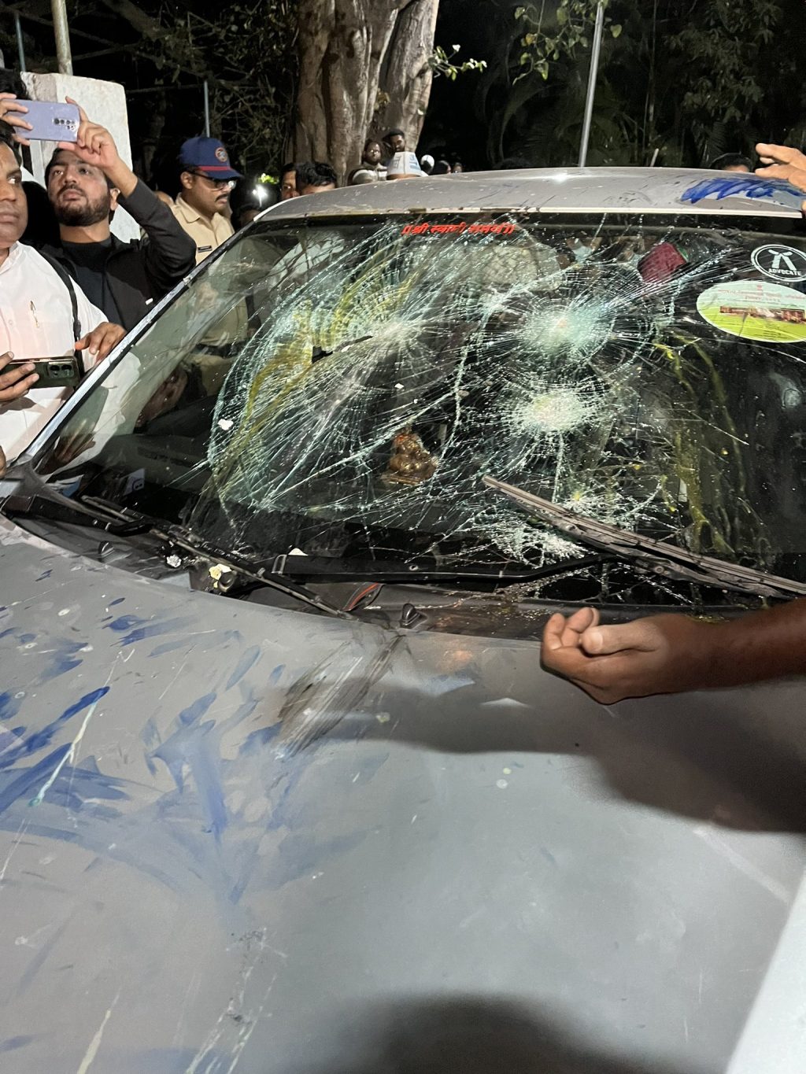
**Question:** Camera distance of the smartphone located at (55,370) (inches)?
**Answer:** 101.4 in

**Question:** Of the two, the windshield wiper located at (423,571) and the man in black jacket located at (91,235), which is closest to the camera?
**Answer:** The windshield wiper

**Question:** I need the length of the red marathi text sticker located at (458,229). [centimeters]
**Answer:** 19.0 cm

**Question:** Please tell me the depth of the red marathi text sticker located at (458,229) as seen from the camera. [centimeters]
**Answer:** 216.2 cm

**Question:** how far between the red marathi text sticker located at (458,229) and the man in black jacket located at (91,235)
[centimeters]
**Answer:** 112.4 cm

